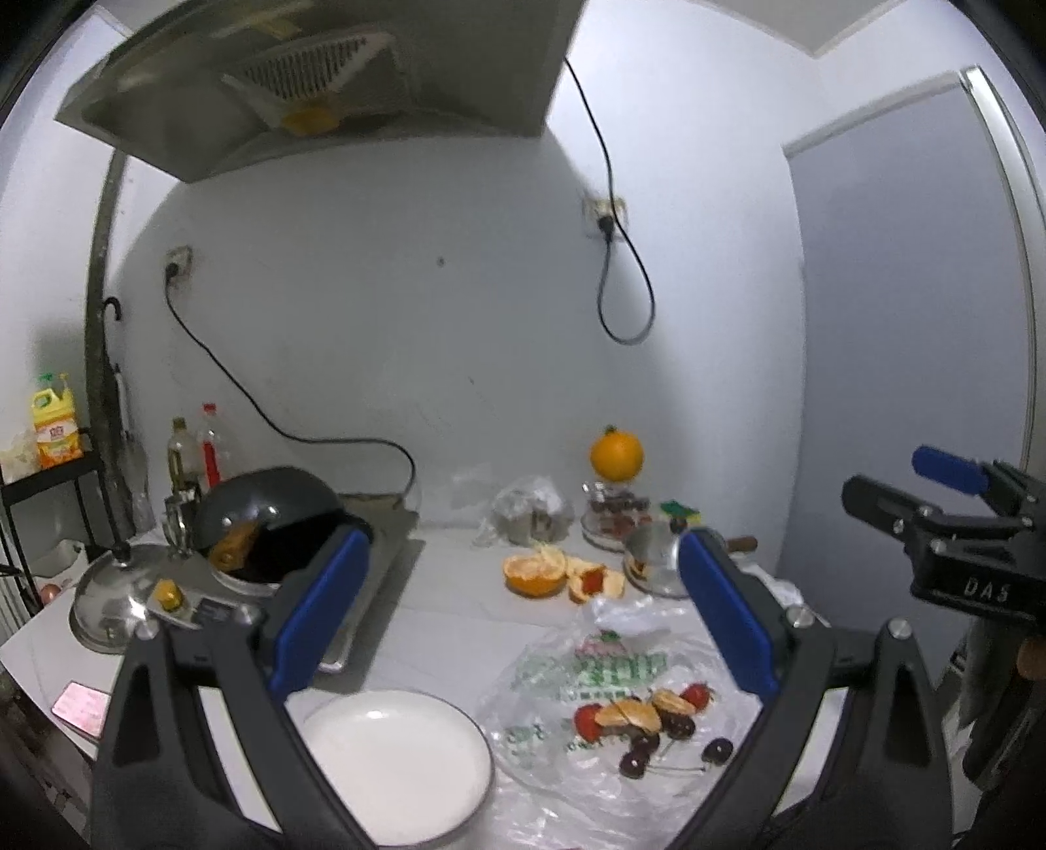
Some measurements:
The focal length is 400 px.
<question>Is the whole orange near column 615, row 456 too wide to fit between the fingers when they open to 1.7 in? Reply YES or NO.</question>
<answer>YES.</answer>
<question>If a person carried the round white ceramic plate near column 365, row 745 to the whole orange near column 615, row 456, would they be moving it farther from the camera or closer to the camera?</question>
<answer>Farther.</answer>
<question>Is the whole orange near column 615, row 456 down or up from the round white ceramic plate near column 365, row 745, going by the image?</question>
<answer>Up.</answer>
